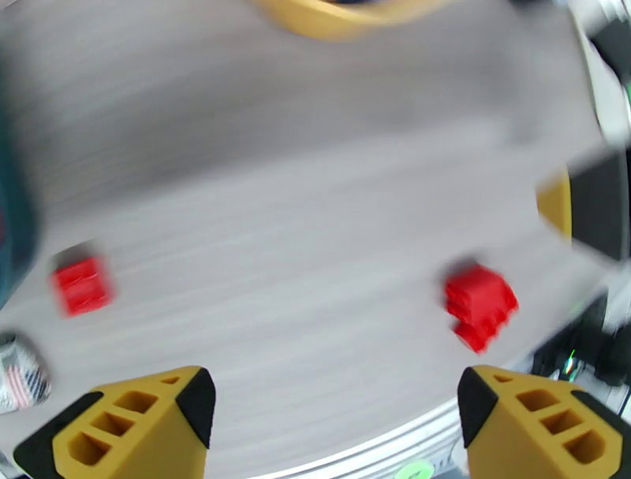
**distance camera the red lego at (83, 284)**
0.162 meters

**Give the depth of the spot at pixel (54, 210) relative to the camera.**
0.164 meters

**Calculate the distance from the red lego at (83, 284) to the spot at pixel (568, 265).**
0.477 meters

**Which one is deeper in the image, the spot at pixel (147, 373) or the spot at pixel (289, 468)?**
the spot at pixel (289, 468)

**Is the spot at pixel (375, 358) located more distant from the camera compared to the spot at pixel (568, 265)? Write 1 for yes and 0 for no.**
0

